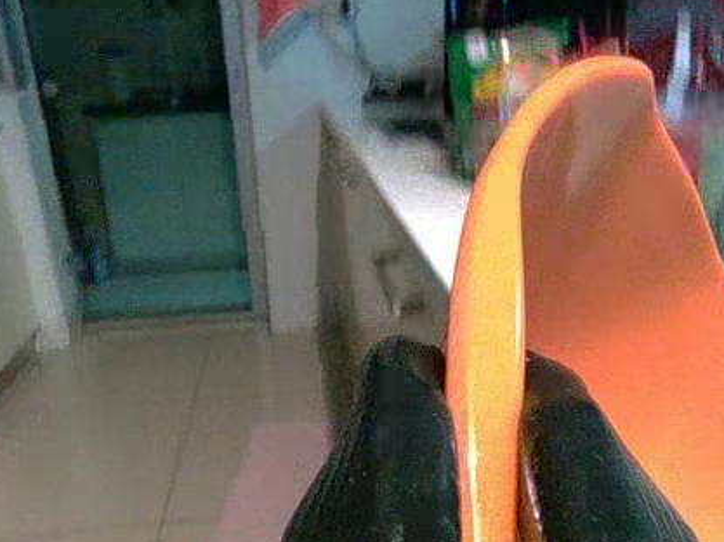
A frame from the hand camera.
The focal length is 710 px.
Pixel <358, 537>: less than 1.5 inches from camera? No.
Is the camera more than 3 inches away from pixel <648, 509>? No.
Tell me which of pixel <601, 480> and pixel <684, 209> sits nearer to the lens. Pixel <601, 480>.
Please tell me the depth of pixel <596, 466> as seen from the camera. 2.4 inches.
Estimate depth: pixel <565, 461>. 2.5 inches.
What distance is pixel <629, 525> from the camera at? 2.3 inches.
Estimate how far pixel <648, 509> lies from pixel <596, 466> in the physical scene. 0.2 inches.
